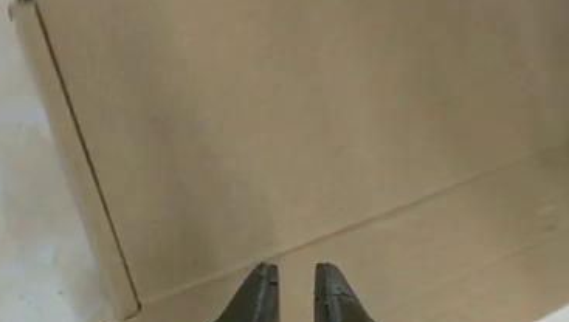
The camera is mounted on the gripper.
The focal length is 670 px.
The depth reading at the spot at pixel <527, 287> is 8 inches.
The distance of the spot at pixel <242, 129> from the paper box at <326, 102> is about 1 inch.
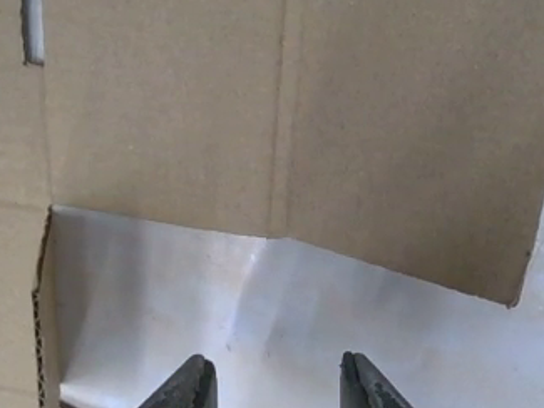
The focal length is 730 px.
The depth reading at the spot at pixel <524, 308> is 6 inches.
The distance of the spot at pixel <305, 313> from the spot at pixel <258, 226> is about 1 inch.
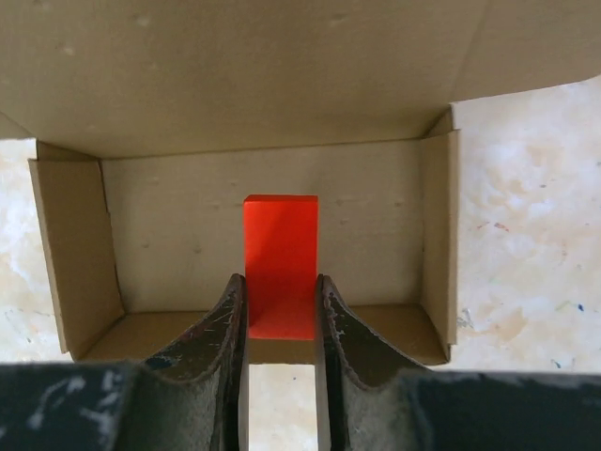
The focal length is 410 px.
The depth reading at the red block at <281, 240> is 5 inches.
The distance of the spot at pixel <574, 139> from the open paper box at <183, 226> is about 8 inches.
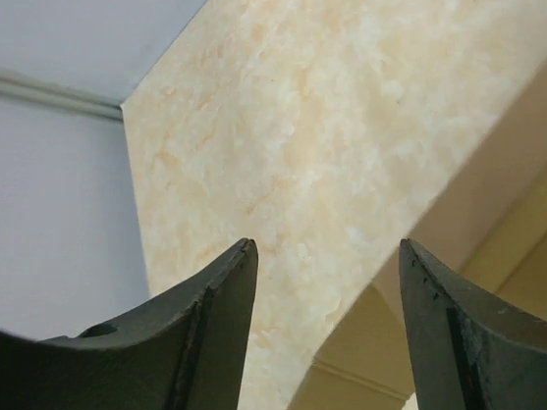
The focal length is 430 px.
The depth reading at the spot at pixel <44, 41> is 25 inches.
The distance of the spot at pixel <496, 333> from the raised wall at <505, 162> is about 7 inches.
